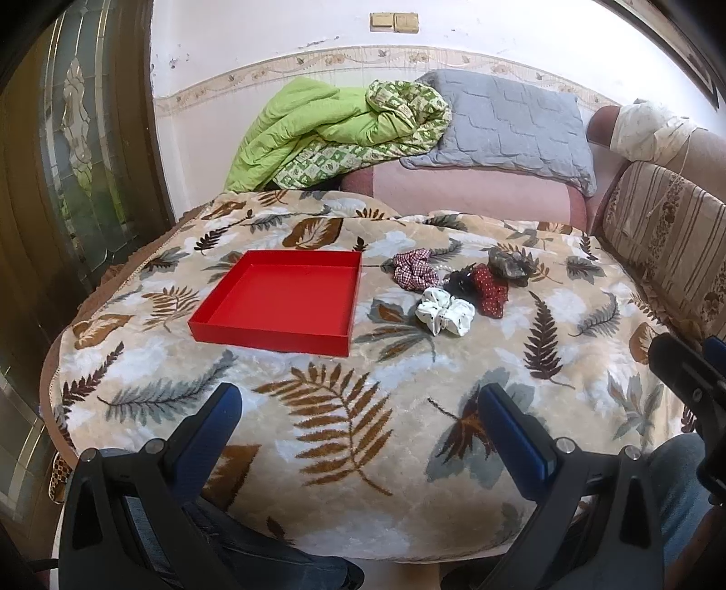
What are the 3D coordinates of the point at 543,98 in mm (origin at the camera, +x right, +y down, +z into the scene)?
(611, -689, 585)

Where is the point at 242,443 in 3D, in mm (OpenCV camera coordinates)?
(-125, 148, 252)

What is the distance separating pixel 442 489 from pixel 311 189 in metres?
0.82

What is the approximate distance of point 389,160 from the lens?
2.344ft

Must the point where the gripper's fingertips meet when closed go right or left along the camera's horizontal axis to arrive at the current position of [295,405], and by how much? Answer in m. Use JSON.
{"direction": "left", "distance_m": 0.073}

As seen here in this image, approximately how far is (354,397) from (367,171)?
0.64 metres

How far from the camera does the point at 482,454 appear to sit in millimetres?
230

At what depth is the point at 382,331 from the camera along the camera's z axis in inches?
15.54

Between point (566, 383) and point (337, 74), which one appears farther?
point (337, 74)

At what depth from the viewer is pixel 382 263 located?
55.4 centimetres

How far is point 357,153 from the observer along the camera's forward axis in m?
0.71

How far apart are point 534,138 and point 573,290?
0.51 meters

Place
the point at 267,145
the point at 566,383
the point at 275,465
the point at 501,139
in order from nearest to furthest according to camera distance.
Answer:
1. the point at 275,465
2. the point at 566,383
3. the point at 501,139
4. the point at 267,145

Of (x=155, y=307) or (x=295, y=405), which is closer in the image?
(x=295, y=405)

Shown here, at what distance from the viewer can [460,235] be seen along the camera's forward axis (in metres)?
0.64

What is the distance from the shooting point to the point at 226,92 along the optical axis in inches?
31.14

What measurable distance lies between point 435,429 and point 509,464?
19.9 cm

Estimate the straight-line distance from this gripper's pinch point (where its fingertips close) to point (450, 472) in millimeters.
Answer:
178

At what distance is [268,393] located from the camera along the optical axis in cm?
30.1

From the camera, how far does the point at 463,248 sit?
598 millimetres

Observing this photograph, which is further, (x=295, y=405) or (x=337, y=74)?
(x=337, y=74)

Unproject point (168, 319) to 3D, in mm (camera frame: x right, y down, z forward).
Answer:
(-329, 26, 395)

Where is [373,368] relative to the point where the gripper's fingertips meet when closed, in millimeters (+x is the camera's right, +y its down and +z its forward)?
(16, 43, 207)

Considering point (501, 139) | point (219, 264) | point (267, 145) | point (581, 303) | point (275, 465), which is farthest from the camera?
point (267, 145)

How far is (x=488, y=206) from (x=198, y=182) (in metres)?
1.21

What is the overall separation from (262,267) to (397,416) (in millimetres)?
403

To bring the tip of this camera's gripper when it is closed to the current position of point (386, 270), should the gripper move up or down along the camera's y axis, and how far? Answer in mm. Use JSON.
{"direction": "up", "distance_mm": 100}
